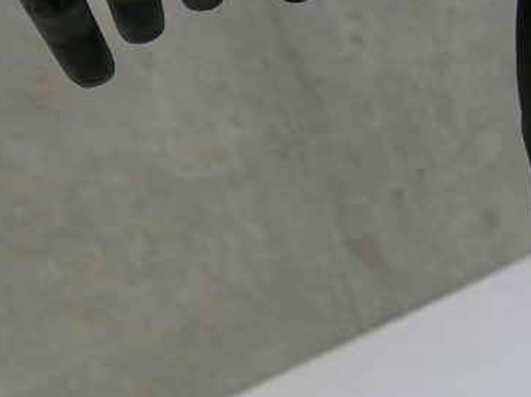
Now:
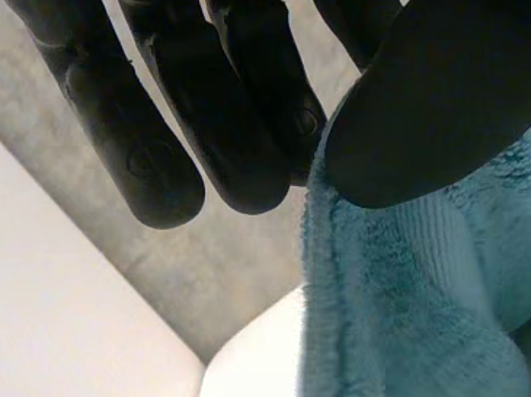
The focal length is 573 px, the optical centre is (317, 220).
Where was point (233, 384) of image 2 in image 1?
out of view
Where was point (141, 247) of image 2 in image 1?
out of view
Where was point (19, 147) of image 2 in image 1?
out of view
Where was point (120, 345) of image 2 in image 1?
out of view
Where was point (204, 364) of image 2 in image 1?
out of view
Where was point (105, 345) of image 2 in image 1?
out of view
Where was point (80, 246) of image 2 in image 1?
out of view
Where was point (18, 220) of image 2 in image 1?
out of view
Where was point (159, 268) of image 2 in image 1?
out of view
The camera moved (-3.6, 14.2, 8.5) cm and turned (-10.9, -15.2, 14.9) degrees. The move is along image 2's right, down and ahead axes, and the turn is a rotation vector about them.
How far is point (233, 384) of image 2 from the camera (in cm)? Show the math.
Match in image 1: out of view, so can't triangulate
Depth ≈ 55.1 cm
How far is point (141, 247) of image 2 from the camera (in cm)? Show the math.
Match in image 1: out of view, so can't triangulate
Depth ≈ 63.9 cm
